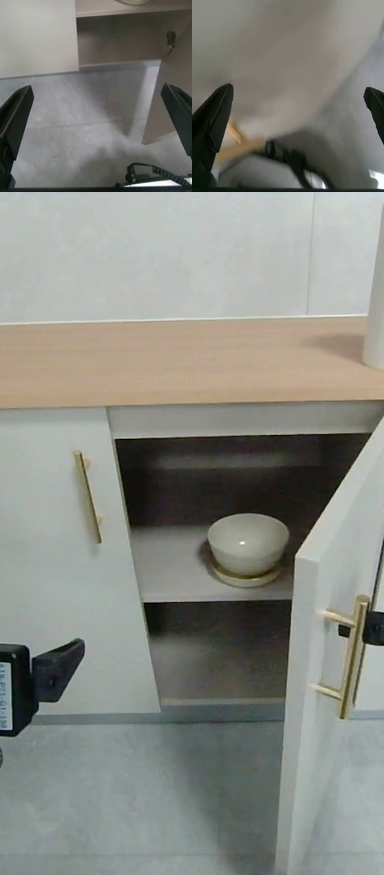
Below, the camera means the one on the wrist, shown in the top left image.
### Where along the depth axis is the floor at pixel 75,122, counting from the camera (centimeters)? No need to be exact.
Around 79 centimeters.

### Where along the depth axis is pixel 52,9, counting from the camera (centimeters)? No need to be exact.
Around 46 centimeters.

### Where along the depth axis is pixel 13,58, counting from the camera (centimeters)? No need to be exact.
Around 62 centimeters.

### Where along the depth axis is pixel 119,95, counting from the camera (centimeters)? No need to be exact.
Around 85 centimeters.

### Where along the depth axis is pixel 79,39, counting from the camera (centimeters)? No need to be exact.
Around 78 centimeters.

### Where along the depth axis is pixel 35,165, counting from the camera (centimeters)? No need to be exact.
Around 72 centimeters.

